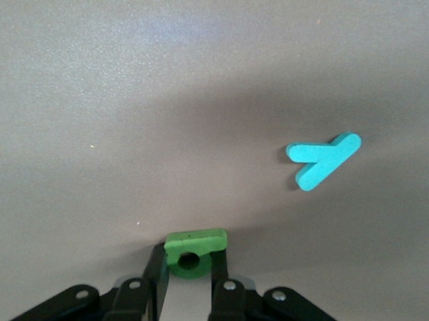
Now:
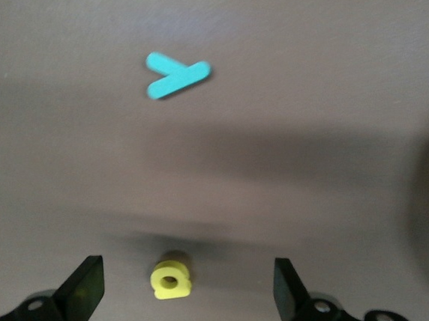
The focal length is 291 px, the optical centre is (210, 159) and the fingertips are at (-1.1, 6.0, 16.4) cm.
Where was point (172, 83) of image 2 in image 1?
[322, 170]
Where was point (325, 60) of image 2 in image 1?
out of view
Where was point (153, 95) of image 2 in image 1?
[305, 188]
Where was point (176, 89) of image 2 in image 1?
[329, 173]
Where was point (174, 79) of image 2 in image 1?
[324, 165]
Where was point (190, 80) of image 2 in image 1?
[342, 159]
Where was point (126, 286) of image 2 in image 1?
out of view
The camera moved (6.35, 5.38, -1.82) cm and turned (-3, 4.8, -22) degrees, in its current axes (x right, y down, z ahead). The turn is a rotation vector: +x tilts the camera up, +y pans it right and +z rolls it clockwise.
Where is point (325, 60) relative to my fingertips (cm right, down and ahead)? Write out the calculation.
Match in image 1: out of view, so can't triangulate
Depth by eye ~ 15.4 cm
Right of the camera = (x - centre x) * depth / focal length = (325 - 210) * 15.4 / 291 = 6.1 cm
Down from the camera = (y - centre y) * depth / focal length = (60 - 159) * 15.4 / 291 = -5.2 cm
Offset = (right, down, depth) - fingertips = (6.1, -5.2, 15.4) - (-1.1, 6.0, 16.4) = (7.2, -11.2, -1.0) cm
Would closing now pinch that exact spot? no
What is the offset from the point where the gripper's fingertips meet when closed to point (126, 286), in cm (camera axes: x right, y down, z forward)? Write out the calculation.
Match in image 1: out of view, so can't triangulate
Depth by eye ~ 20.2 cm
Right of the camera ~ -5.9 cm
Down from the camera ~ 9.0 cm
Offset = (right, down, depth) - fingertips = (-5.9, 9.0, 20.2) - (-1.1, 6.0, 16.4) = (-4.8, 3.0, 3.8) cm
Would closing now pinch that exact spot? no
